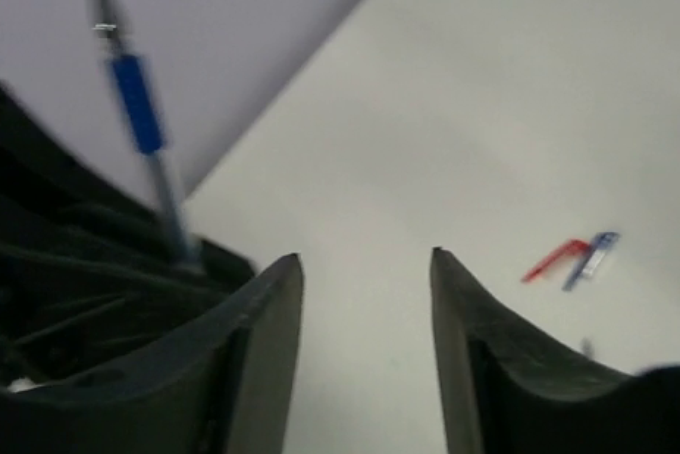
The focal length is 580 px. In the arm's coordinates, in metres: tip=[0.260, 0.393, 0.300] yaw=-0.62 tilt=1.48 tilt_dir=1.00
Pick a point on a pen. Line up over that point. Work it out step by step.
Pen: pixel (127, 68)
Spot straight below the gripper: (612, 439)
Error right in the picture ≈ -0.044 m
Error up in the picture ≈ 0.050 m
Picture right, in the arm's axes = (cos(yaw), sin(yaw)) = (cos(-0.62), sin(-0.62)) = (0.814, -0.581)
Picture up, in the arm's axes = (-sin(yaw), cos(yaw)) = (0.581, 0.814)
Move = error right * picture right + error up * picture up = -0.044 * (0.814, -0.581) + 0.050 * (0.581, 0.814) = (-0.007, 0.066) m
Target = tip + move = (0.260, 0.393) + (-0.007, 0.066) = (0.253, 0.459) m
Distance to move = sqrt((-0.007)^2 + 0.066^2) = 0.066 m
Already lined up (within 0.02 m)? 0.066 >= 0.02, so no
